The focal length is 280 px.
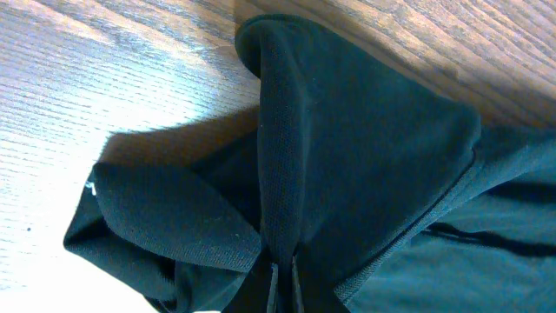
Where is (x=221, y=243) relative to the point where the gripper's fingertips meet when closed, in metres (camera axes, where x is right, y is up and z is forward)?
(-0.036, -0.020, 0.082)

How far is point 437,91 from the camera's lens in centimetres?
20.9

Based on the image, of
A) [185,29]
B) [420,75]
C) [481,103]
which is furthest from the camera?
[481,103]

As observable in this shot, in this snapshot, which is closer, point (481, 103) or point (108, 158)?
point (108, 158)

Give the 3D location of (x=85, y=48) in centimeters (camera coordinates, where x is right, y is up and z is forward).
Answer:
(-10.5, 5.9, 15.1)

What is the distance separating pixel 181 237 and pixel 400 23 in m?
0.196

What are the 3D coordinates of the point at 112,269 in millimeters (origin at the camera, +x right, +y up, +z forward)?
(-115, -77, 192)

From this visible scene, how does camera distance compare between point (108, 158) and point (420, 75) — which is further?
point (420, 75)

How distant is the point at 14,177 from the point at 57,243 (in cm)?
5.3

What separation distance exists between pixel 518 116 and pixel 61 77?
33.3cm

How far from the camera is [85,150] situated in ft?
0.566

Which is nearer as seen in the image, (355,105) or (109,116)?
(109,116)

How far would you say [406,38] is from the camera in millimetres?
188

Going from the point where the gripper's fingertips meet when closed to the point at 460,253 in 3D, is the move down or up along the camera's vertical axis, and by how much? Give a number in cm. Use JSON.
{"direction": "down", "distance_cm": 6.1}

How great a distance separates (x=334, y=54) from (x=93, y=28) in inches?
5.37

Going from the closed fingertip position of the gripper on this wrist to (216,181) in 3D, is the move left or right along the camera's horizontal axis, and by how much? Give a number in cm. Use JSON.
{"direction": "left", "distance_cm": 4.2}

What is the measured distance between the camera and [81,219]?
18.5 centimetres

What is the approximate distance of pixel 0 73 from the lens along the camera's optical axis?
0.148 meters

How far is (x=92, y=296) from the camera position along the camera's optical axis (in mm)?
217

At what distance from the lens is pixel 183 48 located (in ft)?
0.530

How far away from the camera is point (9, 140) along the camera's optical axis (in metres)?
0.161

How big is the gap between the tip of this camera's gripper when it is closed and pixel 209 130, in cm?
11.2

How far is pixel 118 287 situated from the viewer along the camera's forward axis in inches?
8.60

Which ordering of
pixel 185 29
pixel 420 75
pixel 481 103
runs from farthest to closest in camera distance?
1. pixel 481 103
2. pixel 420 75
3. pixel 185 29

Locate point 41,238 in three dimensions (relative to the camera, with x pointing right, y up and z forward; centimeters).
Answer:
(-16.2, -5.5, 18.9)

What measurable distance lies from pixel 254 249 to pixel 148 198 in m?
0.073

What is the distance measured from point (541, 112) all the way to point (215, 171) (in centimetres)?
27.7
